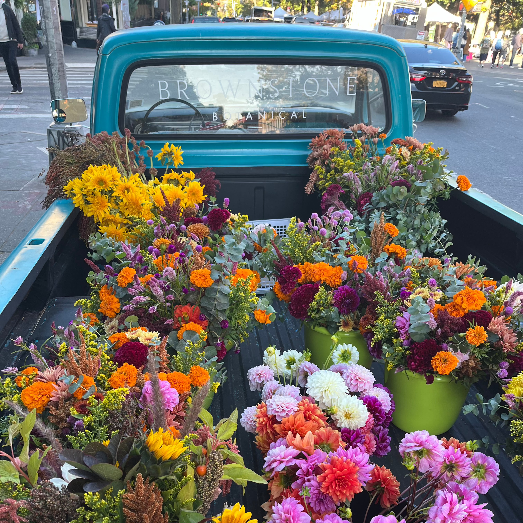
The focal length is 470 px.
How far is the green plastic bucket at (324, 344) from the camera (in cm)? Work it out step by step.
Opposite edges: (304, 345), (367, 346)
Physical size ≈ 23.9 cm
Size in the image = √((367 − 304)² + (346 − 345)²) = 63 px
Depth = focal length × physical size ÷ size in the image = 470 × 23.9 ÷ 63 = 178.3 cm
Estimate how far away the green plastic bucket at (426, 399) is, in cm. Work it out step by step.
Opposite edges: (388, 387), (469, 387)
Physical size ≈ 28.0 cm
Size in the image = 469 − 388 = 81 px
Depth = focal length × physical size ÷ size in the image = 470 × 28.0 ÷ 81 = 162.5 cm
